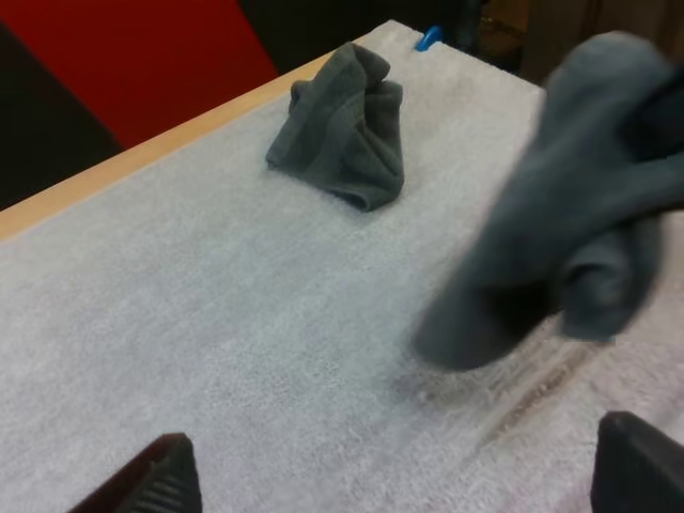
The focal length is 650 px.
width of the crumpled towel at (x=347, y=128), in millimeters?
111
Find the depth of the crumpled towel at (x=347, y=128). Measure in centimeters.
56.0
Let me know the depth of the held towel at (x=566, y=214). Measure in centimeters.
25.0
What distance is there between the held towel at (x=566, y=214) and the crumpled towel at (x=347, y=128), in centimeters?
33.7
